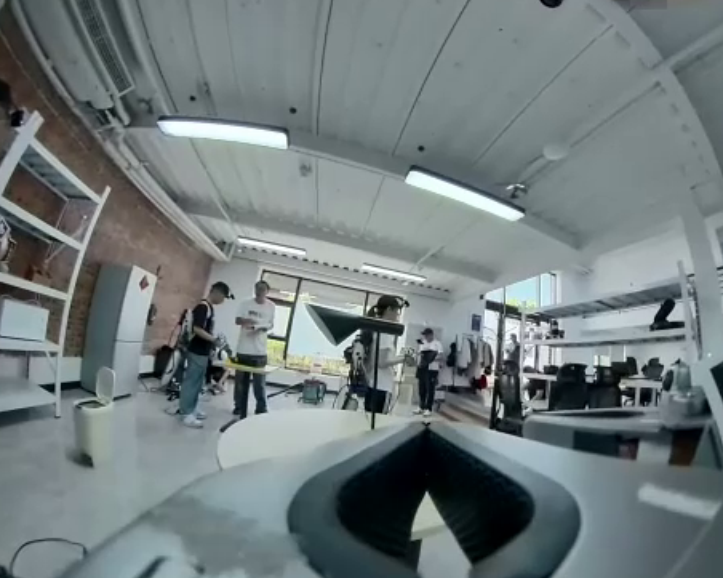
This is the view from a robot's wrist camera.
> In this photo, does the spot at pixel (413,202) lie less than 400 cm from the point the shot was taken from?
yes
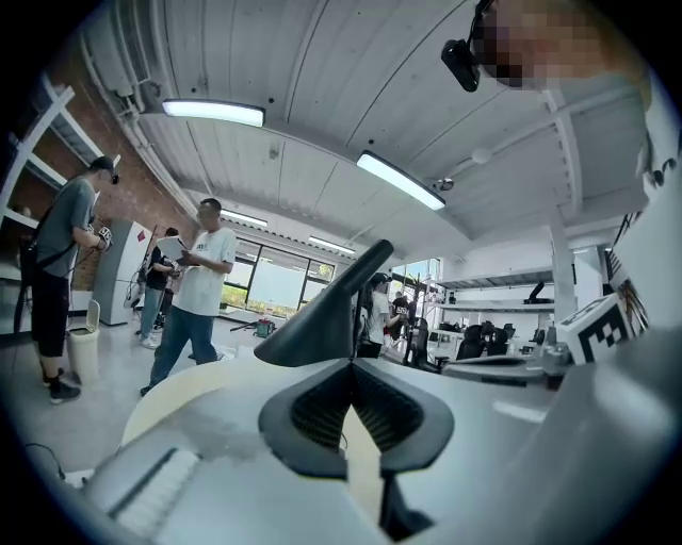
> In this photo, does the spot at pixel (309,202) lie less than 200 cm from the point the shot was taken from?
no
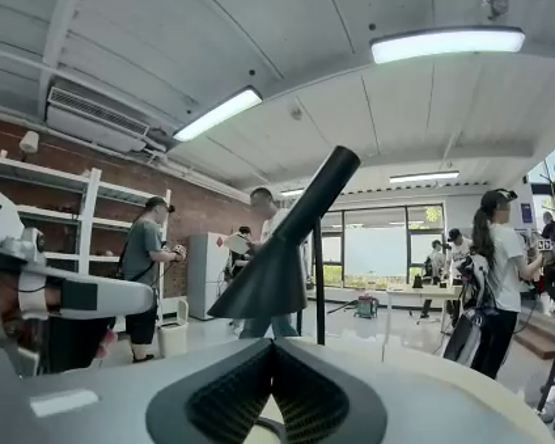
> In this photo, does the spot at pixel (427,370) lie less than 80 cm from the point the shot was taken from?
yes
